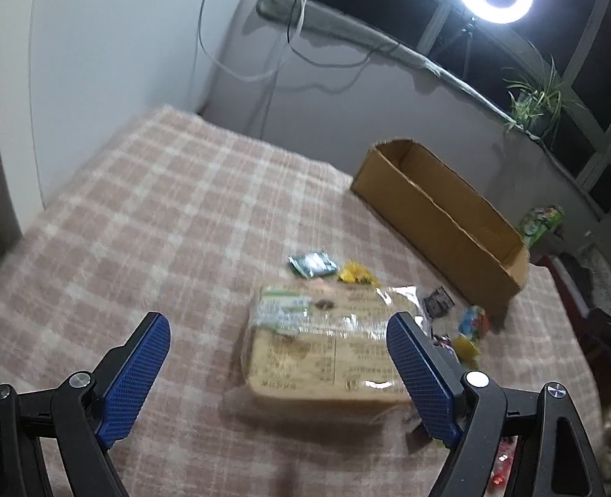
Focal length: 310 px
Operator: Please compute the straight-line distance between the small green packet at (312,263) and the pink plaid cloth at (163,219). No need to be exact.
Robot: 0.13 m.
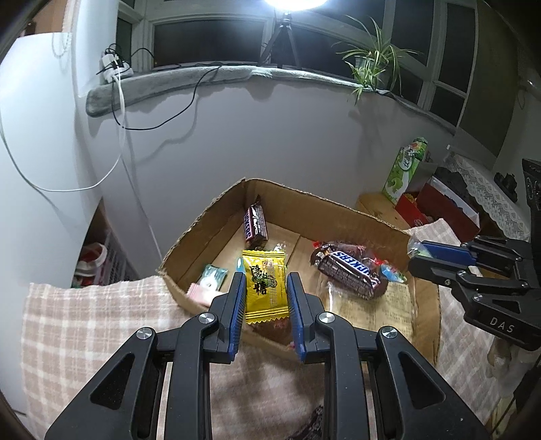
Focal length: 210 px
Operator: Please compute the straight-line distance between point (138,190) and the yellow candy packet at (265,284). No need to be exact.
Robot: 0.58 m.
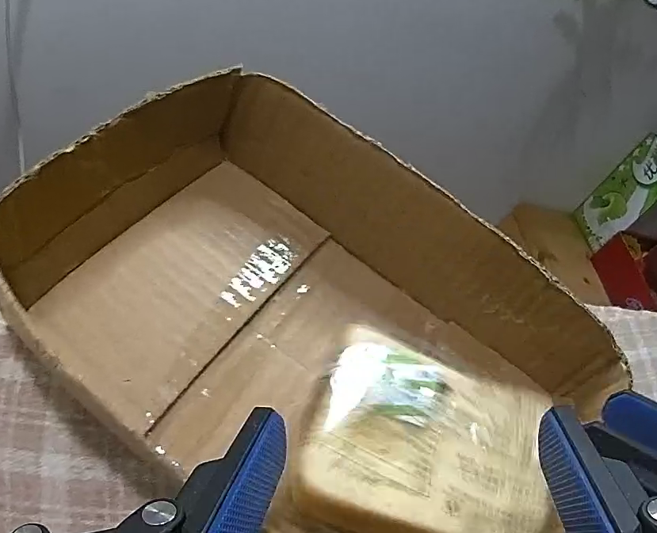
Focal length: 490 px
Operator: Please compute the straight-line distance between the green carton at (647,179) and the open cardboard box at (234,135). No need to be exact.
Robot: 0.77 m.
